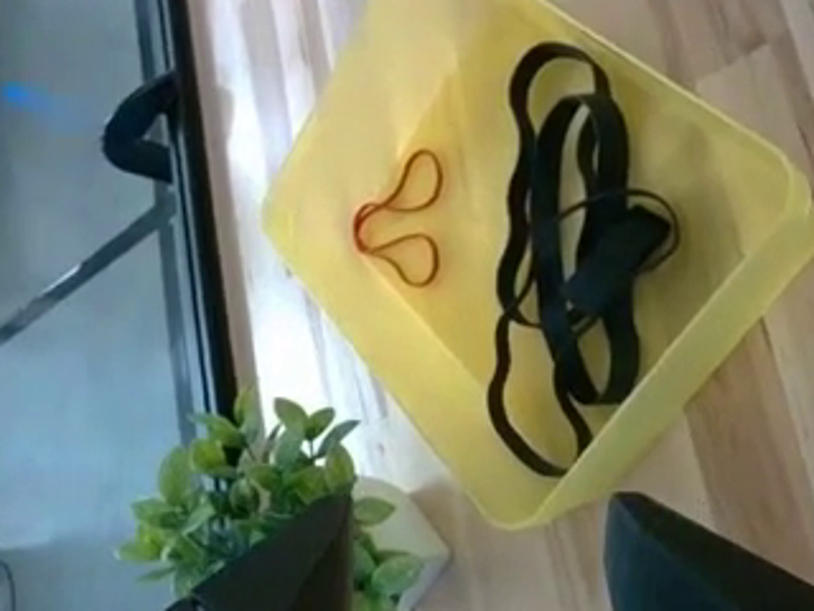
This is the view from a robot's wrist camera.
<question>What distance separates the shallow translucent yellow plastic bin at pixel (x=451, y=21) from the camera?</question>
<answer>45 centimetres</answer>
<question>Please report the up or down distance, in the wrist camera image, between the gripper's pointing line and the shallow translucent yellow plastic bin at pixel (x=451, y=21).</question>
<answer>up by 9 centimetres</answer>
